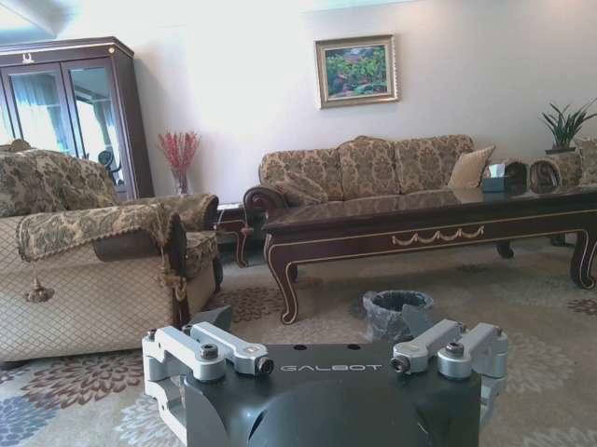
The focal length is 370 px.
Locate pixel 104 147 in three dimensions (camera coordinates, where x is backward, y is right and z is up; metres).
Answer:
(-3.346, -1.791, 0.742)

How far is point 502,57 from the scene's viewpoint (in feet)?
11.986

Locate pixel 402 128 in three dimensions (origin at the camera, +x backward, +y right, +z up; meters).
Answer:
(-3.733, 1.039, 1.023)

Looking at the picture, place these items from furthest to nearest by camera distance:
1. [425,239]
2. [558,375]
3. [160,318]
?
1. [425,239]
2. [160,318]
3. [558,375]

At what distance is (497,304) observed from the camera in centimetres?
178.8

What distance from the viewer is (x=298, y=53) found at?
3.606 meters

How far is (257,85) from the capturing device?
3638 mm

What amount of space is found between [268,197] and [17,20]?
2.719 meters

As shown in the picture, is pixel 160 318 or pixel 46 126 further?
pixel 46 126

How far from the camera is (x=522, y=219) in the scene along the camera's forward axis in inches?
70.06

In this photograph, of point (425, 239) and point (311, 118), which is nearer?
point (425, 239)

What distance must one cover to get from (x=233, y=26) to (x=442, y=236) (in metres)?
2.991

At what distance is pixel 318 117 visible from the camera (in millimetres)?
3703

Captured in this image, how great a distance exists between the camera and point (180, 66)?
3.589 m

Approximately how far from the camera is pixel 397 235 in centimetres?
177.4

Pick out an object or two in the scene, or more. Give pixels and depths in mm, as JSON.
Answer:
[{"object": "table", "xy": [420, 223], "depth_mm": 1765}]

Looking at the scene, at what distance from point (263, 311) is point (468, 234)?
1.134 meters

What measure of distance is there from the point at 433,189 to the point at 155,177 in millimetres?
2734
